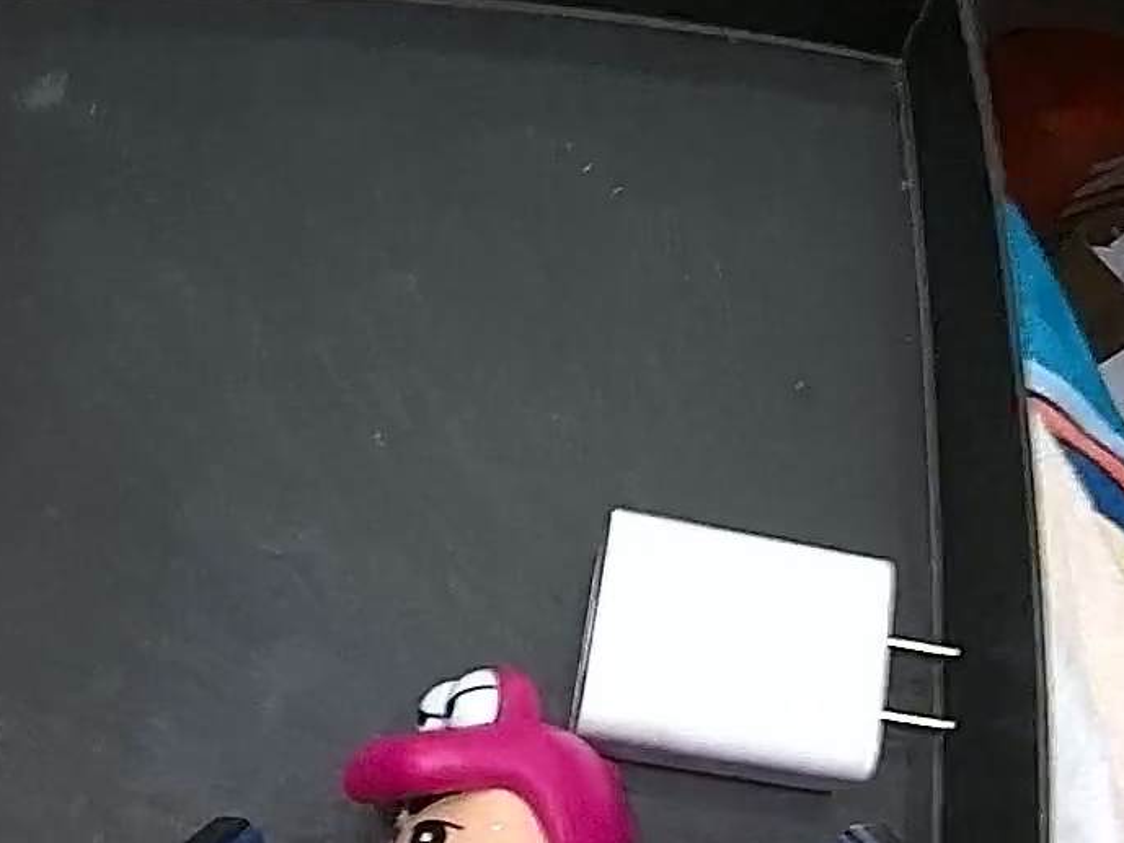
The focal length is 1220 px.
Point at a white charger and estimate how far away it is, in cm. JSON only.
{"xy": [733, 674], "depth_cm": 18.4}
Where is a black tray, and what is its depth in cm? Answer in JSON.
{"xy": [252, 388], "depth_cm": 21.4}
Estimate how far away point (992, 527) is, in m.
0.197
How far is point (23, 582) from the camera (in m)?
0.198
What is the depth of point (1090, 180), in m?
0.547
